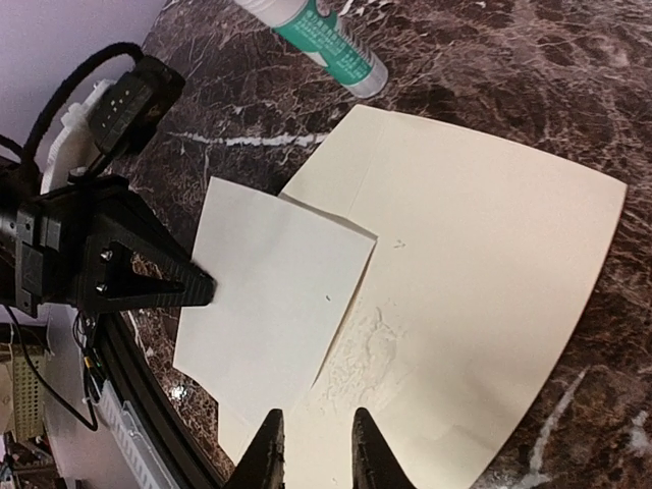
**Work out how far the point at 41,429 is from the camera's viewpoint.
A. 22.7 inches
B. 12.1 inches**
A.

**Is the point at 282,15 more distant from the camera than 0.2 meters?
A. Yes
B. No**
B.

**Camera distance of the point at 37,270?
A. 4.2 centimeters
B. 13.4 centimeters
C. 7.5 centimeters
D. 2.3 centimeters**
B.

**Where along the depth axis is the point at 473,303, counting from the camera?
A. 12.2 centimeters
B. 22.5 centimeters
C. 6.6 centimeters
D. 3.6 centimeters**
A.

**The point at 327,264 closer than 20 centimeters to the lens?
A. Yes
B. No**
A.

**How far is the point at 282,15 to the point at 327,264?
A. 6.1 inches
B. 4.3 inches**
B.

